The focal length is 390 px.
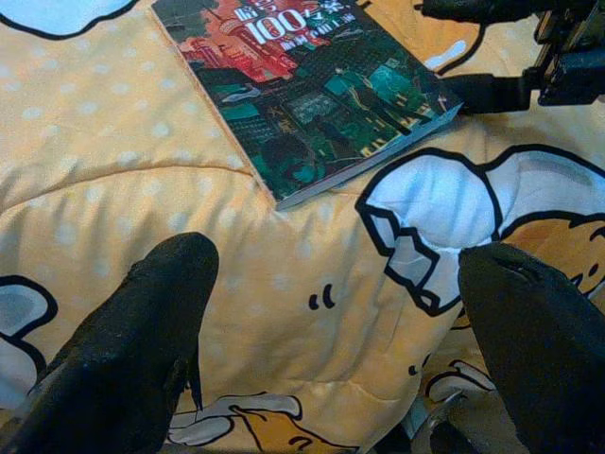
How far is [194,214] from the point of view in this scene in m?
0.223

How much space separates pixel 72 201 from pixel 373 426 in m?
0.331

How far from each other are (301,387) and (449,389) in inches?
8.82

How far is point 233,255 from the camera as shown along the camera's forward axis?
23.2 centimetres

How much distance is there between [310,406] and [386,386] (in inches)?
3.44

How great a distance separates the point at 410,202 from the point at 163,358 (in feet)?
0.683

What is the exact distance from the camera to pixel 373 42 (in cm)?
28.8

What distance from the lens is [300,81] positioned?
0.885 feet

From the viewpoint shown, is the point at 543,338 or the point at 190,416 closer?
the point at 543,338

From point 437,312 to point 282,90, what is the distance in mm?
194

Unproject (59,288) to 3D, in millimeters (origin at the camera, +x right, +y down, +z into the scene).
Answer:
(-143, 35, 221)

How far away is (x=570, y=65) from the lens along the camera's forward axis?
199 mm

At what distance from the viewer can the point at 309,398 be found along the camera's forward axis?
0.372 meters

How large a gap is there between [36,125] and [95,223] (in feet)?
0.235

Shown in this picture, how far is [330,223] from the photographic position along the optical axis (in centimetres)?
23.7

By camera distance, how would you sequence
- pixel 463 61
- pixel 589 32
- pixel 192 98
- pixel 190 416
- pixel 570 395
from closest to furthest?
pixel 570 395 < pixel 589 32 < pixel 192 98 < pixel 463 61 < pixel 190 416

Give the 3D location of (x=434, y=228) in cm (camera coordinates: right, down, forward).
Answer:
(8.5, 0.0, 25.6)

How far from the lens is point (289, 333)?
0.271 meters

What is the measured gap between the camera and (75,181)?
0.698 ft

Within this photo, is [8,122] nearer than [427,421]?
Yes

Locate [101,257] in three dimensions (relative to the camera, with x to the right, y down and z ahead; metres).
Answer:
(-0.116, 0.017, 0.218)

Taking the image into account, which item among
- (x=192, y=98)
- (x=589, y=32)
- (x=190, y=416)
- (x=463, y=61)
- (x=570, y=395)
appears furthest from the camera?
(x=190, y=416)
